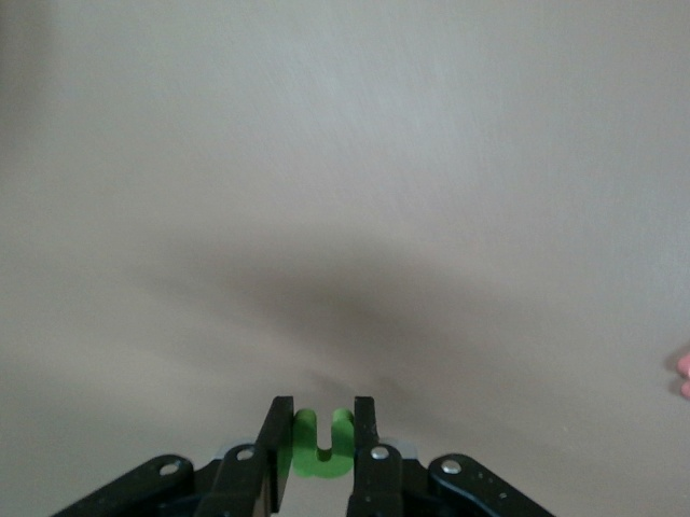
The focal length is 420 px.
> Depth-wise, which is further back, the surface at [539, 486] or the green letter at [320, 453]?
The surface at [539, 486].
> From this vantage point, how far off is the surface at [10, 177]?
8.1 in.
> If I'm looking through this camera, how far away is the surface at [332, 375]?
8.6 in.
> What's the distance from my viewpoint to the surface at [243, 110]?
7.7 in.
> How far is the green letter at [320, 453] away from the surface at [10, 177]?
7.9 in.
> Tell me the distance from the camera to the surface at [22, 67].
7.7 in.
